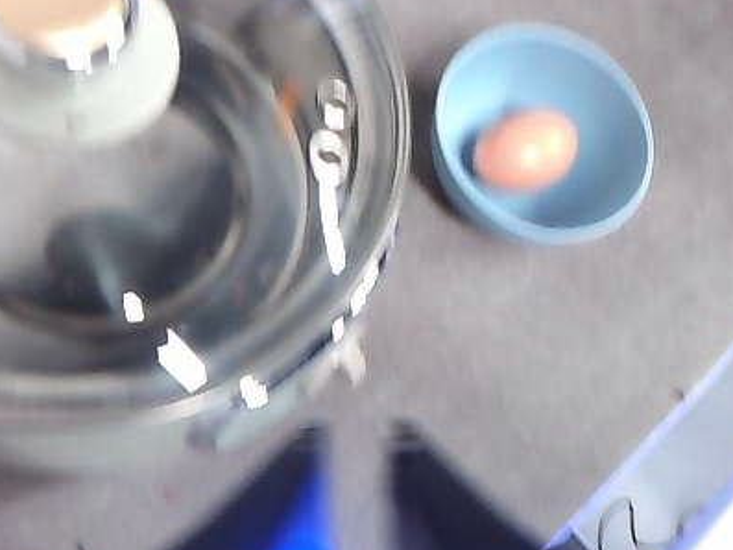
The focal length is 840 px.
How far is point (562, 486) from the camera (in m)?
0.433
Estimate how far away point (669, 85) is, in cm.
52.0
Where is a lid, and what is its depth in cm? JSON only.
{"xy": [82, 146], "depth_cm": 26.3}
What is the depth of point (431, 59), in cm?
48.8
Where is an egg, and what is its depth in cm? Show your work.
Pixel: (525, 152)
Edge pixels: (475, 150), (576, 150)
Apparent size = 576 - 475 = 101 px
Real size: about 5.3 cm
Distance = focal length * real size / apparent size = 840 * 5.3 / 101 = 44.1 cm
